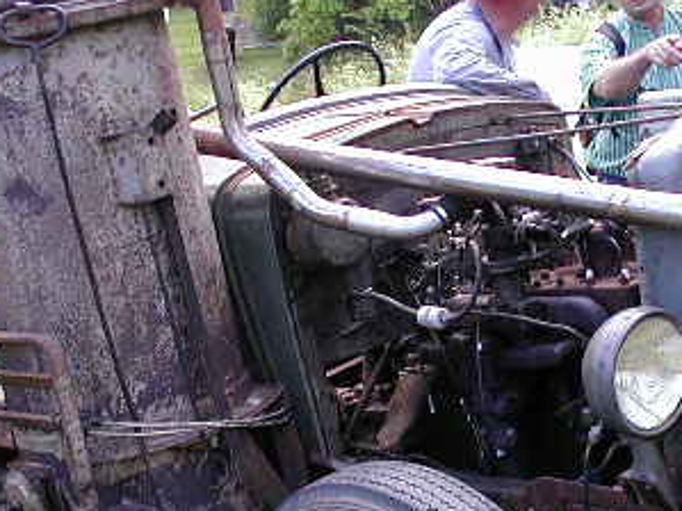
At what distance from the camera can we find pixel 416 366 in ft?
11.6

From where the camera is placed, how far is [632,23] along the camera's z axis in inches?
209

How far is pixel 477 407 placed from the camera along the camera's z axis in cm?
345

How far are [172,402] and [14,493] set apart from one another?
1.61ft

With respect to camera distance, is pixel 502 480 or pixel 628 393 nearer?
pixel 628 393

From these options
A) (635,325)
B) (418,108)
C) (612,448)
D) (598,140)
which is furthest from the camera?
(598,140)

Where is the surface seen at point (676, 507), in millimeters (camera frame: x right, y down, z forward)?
(752, 565, 2836)

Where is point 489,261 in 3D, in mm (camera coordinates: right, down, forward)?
(390, 15, 3394)

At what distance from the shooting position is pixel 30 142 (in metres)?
3.36

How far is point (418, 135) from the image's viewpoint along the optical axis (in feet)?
12.7

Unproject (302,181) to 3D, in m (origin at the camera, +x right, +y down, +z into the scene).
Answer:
(-0.10, -0.19, 3.37)

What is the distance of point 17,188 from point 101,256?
0.27 m

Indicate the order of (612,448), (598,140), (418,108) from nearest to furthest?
(612,448) → (418,108) → (598,140)

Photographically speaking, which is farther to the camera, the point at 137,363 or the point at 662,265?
the point at 137,363

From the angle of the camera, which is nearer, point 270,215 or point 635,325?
point 635,325

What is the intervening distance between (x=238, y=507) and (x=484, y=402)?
2.41 feet

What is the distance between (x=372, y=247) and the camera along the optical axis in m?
3.57

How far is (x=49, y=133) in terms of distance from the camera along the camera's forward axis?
3354 millimetres

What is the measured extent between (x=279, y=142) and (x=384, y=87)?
775 millimetres

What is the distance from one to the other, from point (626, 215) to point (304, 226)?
3.08 feet

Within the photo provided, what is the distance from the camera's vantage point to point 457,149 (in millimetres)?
3955

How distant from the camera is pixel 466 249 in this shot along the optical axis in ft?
11.2

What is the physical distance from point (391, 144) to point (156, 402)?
1005 millimetres
